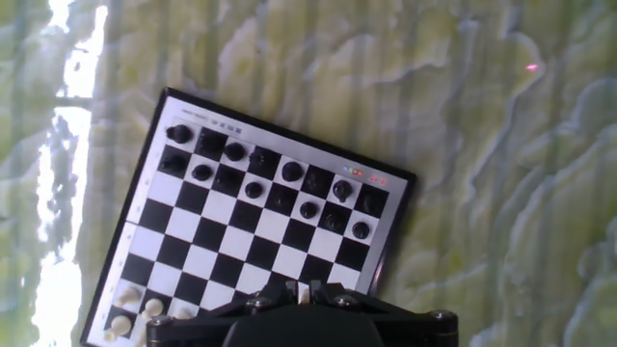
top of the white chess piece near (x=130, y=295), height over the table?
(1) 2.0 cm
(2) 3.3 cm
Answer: 1
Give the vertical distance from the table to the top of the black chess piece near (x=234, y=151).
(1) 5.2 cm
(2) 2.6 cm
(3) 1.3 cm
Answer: 2
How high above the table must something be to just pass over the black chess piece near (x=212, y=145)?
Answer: 1.9 cm.
